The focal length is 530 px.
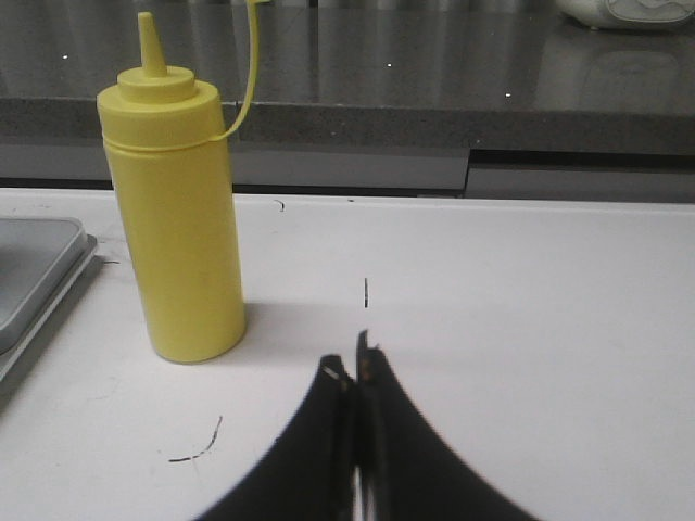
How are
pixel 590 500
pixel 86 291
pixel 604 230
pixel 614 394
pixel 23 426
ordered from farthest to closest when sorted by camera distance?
pixel 604 230 → pixel 86 291 → pixel 614 394 → pixel 23 426 → pixel 590 500

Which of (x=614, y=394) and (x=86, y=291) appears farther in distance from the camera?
(x=86, y=291)

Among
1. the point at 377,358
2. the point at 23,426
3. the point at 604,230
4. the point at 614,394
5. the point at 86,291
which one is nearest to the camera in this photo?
the point at 377,358

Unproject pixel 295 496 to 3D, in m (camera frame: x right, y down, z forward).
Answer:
(-0.006, 0.030, 0.065)

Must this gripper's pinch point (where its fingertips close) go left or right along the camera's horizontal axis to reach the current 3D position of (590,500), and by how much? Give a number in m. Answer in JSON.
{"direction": "right", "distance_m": 0.118}

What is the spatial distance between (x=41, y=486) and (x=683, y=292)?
0.448m

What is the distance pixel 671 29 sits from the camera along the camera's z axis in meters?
0.860

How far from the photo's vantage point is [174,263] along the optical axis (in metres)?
0.306

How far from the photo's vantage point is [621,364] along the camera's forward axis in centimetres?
34.9

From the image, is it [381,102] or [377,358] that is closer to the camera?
[377,358]

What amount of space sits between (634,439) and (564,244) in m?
0.212

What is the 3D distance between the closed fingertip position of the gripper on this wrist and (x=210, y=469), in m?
0.194

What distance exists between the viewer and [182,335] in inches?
12.92

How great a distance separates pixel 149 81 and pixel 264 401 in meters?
0.187

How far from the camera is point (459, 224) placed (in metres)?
0.506

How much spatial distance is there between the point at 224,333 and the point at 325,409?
26.9cm

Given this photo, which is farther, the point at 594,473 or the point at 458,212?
the point at 458,212

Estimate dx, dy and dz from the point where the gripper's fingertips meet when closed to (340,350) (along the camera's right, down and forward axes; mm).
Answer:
(-6, 36, 239)

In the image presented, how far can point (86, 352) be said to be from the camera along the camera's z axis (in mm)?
346

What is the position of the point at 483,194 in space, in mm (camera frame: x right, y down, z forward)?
(145, -55, 558)

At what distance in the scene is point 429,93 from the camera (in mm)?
539

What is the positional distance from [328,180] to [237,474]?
1.094 ft

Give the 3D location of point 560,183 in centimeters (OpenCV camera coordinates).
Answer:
(22.0, -6.5, 54.5)

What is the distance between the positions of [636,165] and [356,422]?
537 millimetres

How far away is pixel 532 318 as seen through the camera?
0.388 m

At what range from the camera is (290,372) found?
0.336 metres

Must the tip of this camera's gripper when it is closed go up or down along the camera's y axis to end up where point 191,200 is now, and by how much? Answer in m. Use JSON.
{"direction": "up", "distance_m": 0.058}
